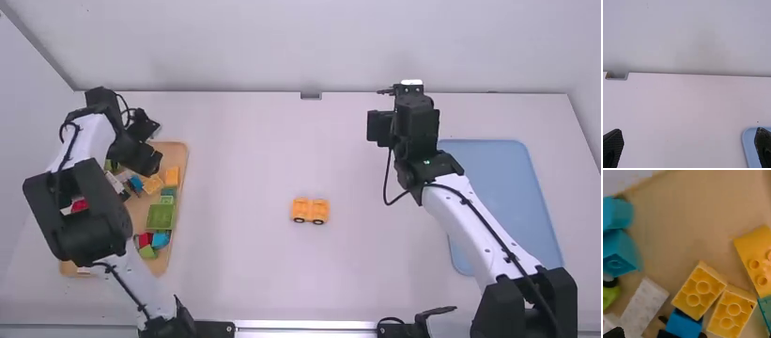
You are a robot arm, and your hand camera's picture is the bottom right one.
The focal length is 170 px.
Distance between end-effector fingertips and the small blue block at (685, 325)? About 70 mm
Is the gripper pointing at the orange-yellow block at (764, 260) tightly enough, meaning within 37 mm? Nope
What is the depth gap between the gripper fingertips and the orange-yellow block at (764, 260), along the approach direction only? About 63 mm
